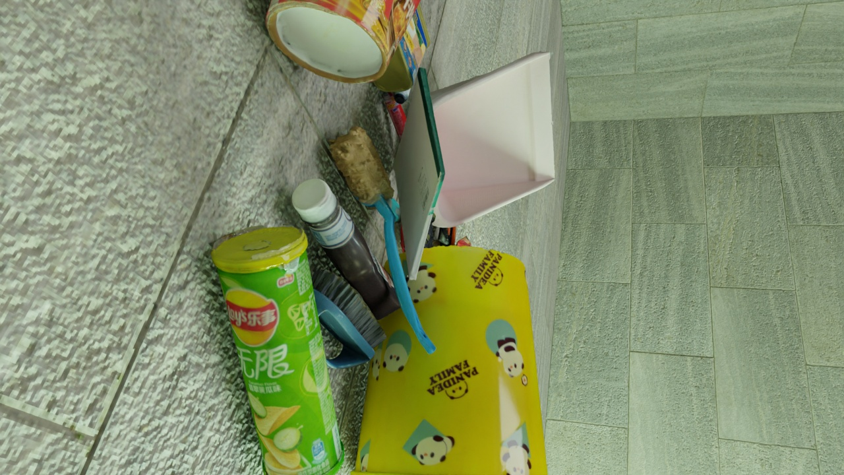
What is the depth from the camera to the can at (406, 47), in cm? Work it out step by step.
Edges: (421, 6), (375, 86)
Physical span across the line of sight: about 11.1 cm
Span in pixels = sqrt((421 - 375)^2 + (86 - 6)^2) = 92 px
Focal length: about 610 px
Distance = focal length * physical span / span in pixels = 610 * 11.1 / 92 = 73.6 cm
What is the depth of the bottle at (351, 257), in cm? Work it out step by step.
Edges: (302, 183), (391, 313)
Physical span across the line of sight: about 15.9 cm
Span in pixels = sqrt((391 - 302)^2 + (313 - 183)^2) = 158 px
Distance = focal length * physical span / span in pixels = 610 * 15.9 / 158 = 61.4 cm
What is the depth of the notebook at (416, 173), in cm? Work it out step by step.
Edges: (420, 67), (409, 278)
Physical span across the line of sight: about 24.1 cm
Span in pixels = sqrt((420 - 409)^2 + (278 - 67)^2) = 211 px
Distance = focal length * physical span / span in pixels = 610 * 24.1 / 211 = 69.7 cm
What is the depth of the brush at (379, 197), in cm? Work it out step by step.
Edges: (339, 136), (435, 348)
Physical span across the line of sight: about 24.2 cm
Span in pixels = sqrt((435 - 339)^2 + (348 - 136)^2) = 233 px
Distance = focal length * physical span / span in pixels = 610 * 24.2 / 233 = 63.4 cm
